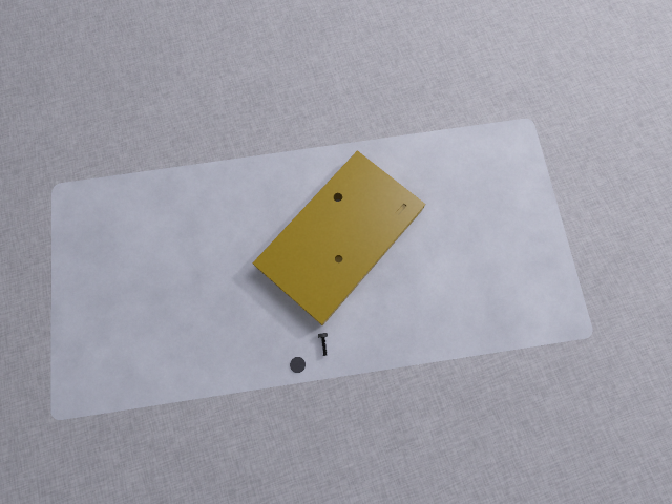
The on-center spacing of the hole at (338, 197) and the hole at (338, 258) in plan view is 79mm.
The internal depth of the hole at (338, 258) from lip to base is 8mm.
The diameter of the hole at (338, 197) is 12mm.
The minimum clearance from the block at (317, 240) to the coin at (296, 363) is 45mm.
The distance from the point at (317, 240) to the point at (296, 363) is 149mm.
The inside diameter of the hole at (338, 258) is 10mm.
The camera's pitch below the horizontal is 76°.
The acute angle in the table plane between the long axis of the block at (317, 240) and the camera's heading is 42°.
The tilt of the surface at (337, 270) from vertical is 90°.
